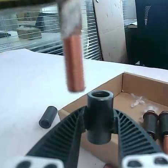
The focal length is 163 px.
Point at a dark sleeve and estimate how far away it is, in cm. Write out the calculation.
Pixel: (100, 103)
Edges: (99, 90), (99, 144)
Size in the image = 144 - 90 = 54 px
Actual size: about 4.3 cm
Distance from the camera = focal length * actual size / size in the image = 163 * 4.3 / 54 = 13.0 cm
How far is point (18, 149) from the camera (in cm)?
20.6
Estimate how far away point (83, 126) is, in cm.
11.7
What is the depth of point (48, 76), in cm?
43.3
